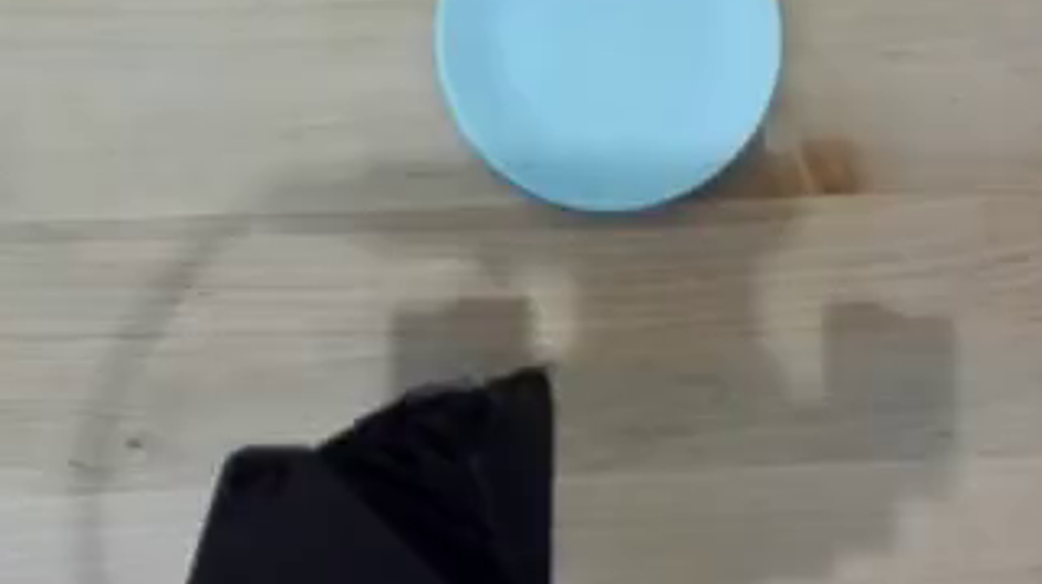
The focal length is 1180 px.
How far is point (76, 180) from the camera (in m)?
0.40
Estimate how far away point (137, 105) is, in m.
0.40
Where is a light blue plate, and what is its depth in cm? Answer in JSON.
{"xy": [608, 40], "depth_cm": 39.5}
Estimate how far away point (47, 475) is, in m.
0.40
